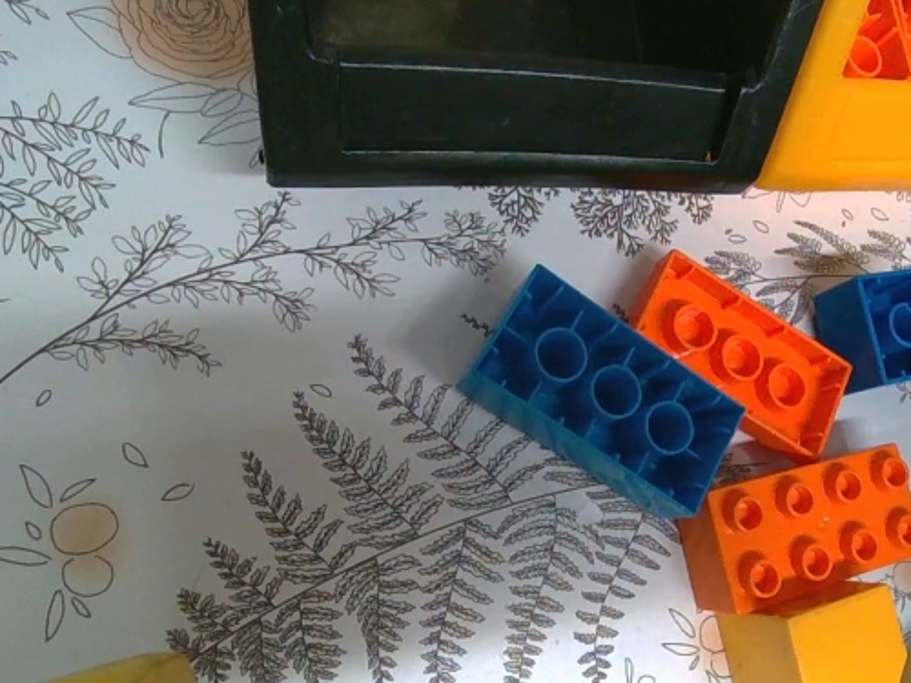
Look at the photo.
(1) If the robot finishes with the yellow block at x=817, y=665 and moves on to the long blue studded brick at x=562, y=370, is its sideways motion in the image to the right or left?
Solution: left
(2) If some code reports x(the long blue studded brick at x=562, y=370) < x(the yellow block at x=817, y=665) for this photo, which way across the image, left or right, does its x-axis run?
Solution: right
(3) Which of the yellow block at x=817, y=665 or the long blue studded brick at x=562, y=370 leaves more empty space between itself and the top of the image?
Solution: the yellow block
